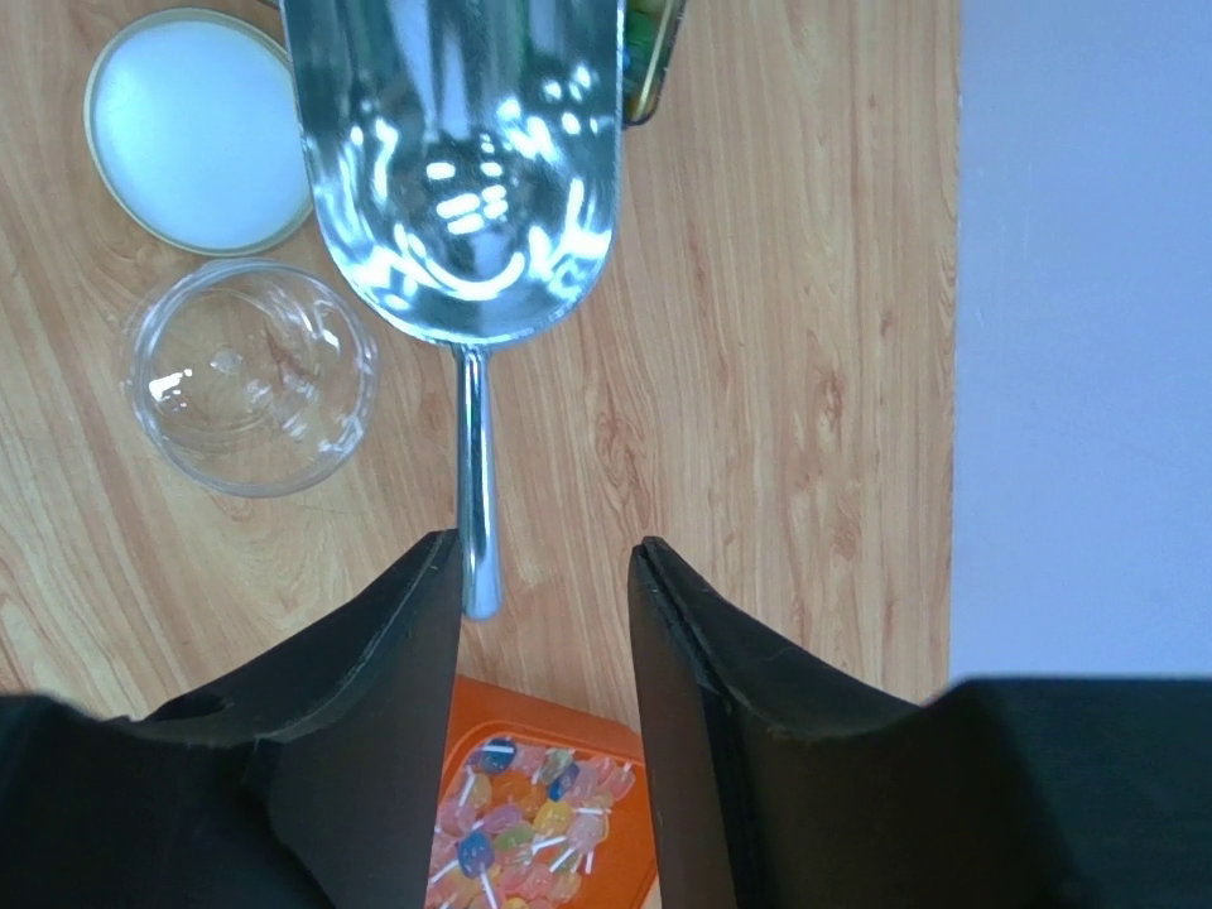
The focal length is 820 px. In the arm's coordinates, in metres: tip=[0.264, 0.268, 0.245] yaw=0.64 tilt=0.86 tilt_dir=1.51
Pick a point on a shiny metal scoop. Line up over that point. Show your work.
Shiny metal scoop: pixel (457, 90)
Spot straight below the gripper: (209, 380)
Error right in the image ≈ -0.007 m, after correcting for the viewing angle (in raw pixels, the point is right of the landing spot)
Error up in the image ≈ 0.079 m
Image right, in the arm's axes = (cos(yaw), sin(yaw)) = (cos(0.64), sin(0.64)) = (0.802, 0.597)
Image up, in the arm's axes = (-sin(yaw), cos(yaw)) = (-0.597, 0.802)
Move = error right × image right + error up × image up = -0.007 × (0.802, 0.597) + 0.079 × (-0.597, 0.802) = (-0.053, 0.059) m
Goal = tip + move = (0.264, 0.268) + (-0.053, 0.059) = (0.211, 0.327) m
Distance to move = √((-0.053)² + 0.059²) = 0.079 m
Lined up already (within 0.02 m)? 0.079 ≥ 0.02, so no
